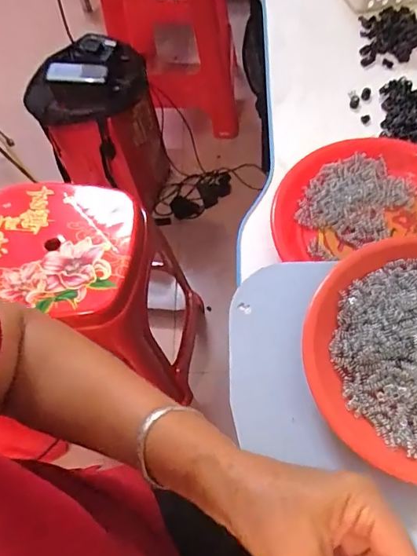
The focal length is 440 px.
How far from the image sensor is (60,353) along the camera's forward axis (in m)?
0.329

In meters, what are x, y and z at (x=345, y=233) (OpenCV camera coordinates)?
(0.148, -0.045, 0.466)

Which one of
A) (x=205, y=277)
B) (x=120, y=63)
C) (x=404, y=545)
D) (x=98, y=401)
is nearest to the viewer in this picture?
(x=404, y=545)

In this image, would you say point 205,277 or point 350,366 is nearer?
point 350,366

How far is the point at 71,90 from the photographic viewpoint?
106.5 centimetres

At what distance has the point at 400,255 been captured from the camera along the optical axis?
1.131 ft

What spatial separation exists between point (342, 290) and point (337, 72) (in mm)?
373

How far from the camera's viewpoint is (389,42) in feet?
2.007

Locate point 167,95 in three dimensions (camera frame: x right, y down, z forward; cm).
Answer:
(-9.9, -49.6, 137.2)

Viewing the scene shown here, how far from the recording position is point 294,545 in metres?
0.200

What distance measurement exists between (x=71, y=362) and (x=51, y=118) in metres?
0.939

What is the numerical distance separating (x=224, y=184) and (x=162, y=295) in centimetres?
37.8

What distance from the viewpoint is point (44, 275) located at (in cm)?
74.4

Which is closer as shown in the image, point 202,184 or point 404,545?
point 404,545

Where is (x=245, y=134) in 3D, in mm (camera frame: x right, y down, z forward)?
(129, -433, 1463)

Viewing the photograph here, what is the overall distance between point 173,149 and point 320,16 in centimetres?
87.0

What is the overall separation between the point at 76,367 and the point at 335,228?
0.297 meters

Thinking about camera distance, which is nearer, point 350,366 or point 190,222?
point 350,366

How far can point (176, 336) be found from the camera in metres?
1.114

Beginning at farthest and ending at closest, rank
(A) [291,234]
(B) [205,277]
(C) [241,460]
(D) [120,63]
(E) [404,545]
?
(B) [205,277] > (D) [120,63] > (A) [291,234] > (C) [241,460] > (E) [404,545]

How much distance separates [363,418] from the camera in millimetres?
294

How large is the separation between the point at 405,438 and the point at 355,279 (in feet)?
0.419

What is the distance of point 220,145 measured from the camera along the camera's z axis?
1485 mm
